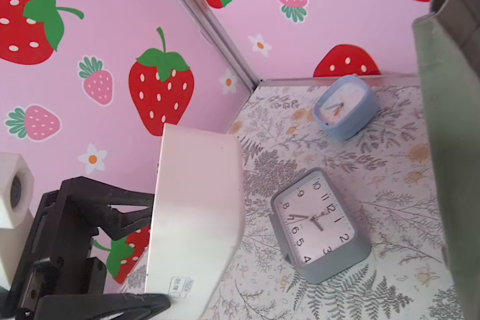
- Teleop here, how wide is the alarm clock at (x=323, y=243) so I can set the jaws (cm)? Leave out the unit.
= 10.5
